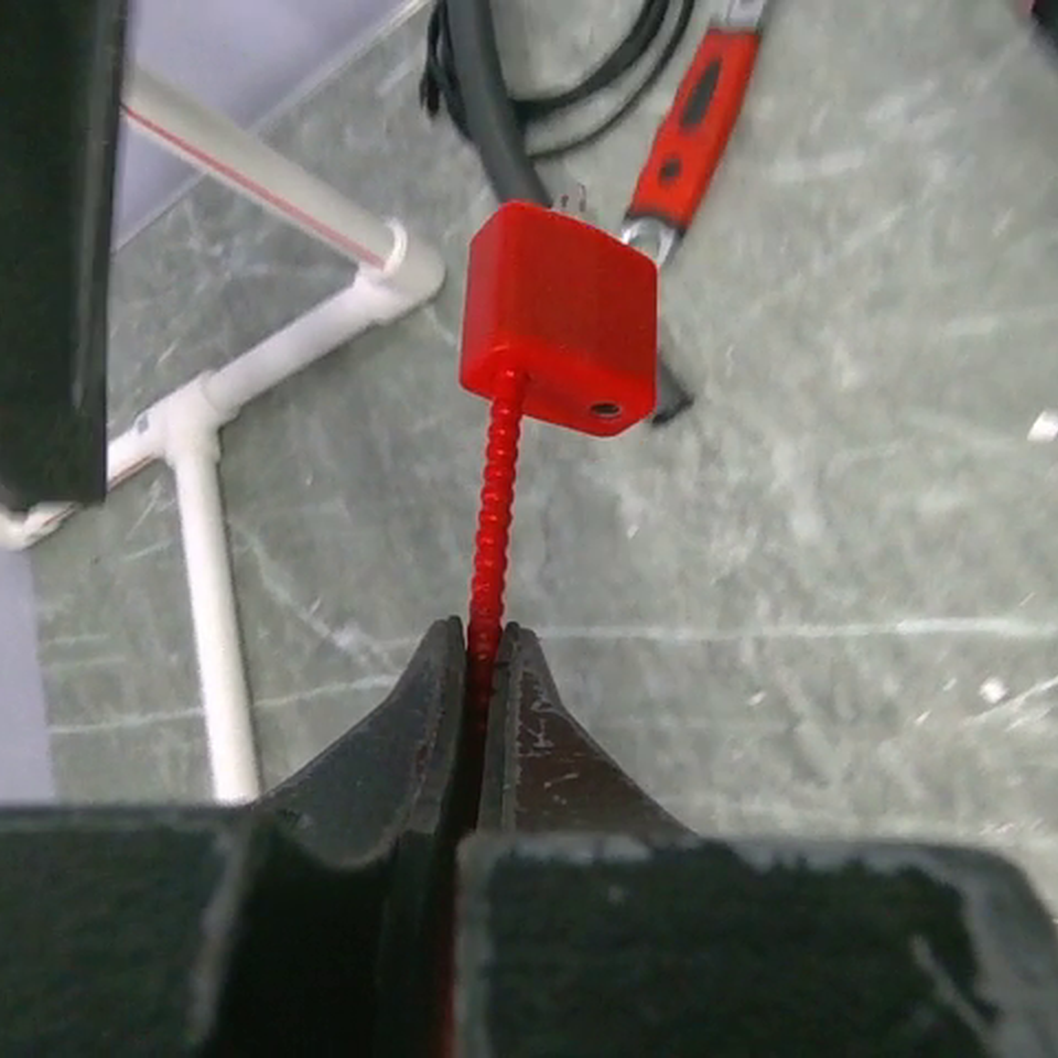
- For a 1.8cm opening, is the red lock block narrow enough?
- No
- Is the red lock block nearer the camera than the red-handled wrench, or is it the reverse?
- The red lock block
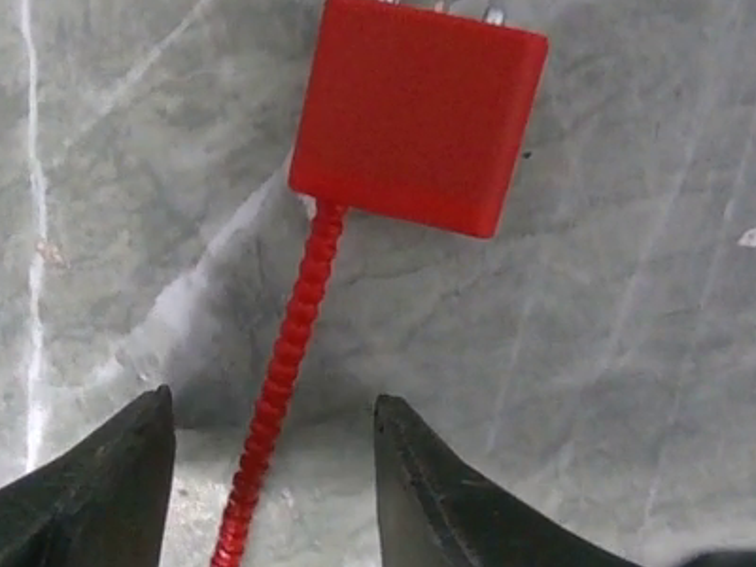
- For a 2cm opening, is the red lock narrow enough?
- No
